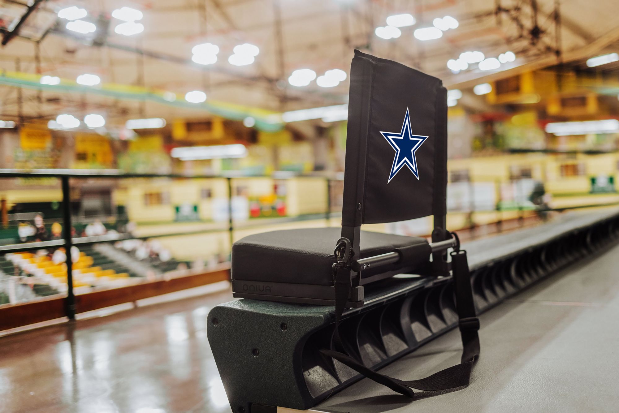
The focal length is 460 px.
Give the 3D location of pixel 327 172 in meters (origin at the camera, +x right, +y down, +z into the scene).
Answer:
(0.82, -1.55, 20.50)

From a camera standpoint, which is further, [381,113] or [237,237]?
[237,237]

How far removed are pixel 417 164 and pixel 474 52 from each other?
8988 mm

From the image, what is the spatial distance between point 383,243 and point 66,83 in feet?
44.4

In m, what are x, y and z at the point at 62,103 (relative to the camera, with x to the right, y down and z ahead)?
(-7.32, -3.05, 13.48)

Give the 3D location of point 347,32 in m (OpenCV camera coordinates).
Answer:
(0.96, -4.40, 11.48)

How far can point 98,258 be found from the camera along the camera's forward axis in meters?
10.9

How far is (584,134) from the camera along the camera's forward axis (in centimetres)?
1677

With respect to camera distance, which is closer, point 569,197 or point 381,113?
point 381,113

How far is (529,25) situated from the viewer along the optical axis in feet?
35.9

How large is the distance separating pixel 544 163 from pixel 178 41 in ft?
31.0

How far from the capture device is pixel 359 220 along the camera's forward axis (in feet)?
3.57

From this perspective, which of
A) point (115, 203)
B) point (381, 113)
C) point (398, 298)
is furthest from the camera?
point (115, 203)

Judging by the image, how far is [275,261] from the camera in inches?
46.1

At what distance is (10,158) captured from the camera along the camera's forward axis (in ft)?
42.7

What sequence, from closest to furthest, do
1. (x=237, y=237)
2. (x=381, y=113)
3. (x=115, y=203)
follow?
1. (x=381, y=113)
2. (x=115, y=203)
3. (x=237, y=237)

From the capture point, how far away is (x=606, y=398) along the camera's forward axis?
40.9 inches

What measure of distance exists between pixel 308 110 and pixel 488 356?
53.8 ft

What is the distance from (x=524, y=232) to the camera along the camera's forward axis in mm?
3164

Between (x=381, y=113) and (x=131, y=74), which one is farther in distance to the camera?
(x=131, y=74)

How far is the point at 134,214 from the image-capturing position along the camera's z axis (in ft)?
31.2

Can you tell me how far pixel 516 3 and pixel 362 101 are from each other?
10.2 meters

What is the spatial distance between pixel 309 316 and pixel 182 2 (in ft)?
35.3
